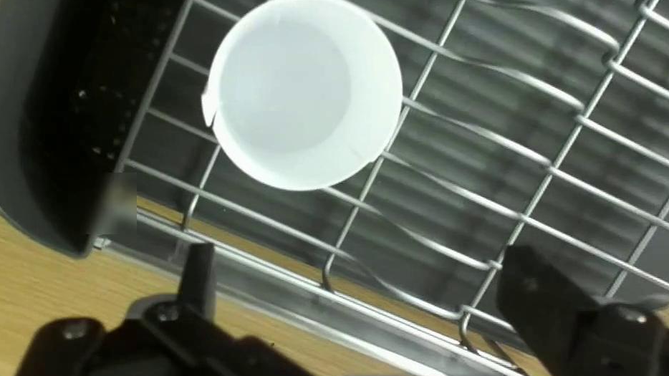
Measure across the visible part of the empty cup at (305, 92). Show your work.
Real size ≈ 7.2 cm
Endpoints: (266, 185), (344, 0)
Size in pixels = √((344 − 266)² + (185 − 0)²) = 201 px
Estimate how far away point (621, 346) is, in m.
0.10
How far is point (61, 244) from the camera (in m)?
0.19
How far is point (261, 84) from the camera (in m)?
0.26
